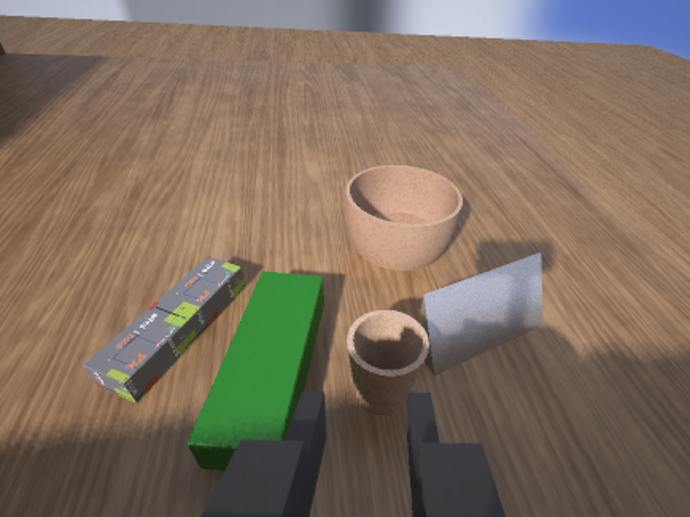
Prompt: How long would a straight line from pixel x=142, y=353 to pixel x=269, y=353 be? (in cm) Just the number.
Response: 9.6

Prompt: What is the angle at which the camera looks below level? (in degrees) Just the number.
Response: 40

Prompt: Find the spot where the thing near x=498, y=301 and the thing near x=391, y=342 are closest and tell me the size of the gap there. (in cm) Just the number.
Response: 2.4

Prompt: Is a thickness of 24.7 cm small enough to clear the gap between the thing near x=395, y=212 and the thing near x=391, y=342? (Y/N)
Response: N

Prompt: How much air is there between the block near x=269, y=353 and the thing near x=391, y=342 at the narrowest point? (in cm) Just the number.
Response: 3.6

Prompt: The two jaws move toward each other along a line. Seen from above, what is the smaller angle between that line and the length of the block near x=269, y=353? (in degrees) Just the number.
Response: 87

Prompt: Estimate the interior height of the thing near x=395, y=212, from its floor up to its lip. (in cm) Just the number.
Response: 6.0

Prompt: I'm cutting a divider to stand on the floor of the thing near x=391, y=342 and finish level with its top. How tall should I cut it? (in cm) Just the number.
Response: 6.4

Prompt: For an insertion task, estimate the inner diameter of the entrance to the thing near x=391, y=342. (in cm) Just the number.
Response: 4.8

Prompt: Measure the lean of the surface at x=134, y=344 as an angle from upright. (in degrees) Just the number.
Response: 90

